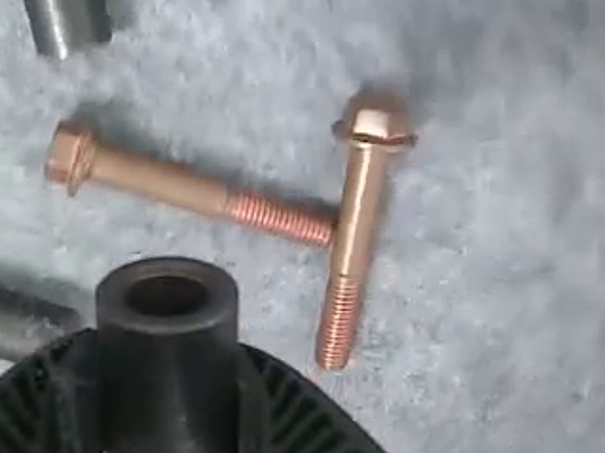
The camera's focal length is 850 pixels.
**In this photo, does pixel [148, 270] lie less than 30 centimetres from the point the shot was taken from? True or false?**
true

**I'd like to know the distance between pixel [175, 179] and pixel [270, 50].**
~4.0 centimetres

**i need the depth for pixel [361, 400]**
~24.9 centimetres

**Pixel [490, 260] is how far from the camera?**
~23.7 centimetres

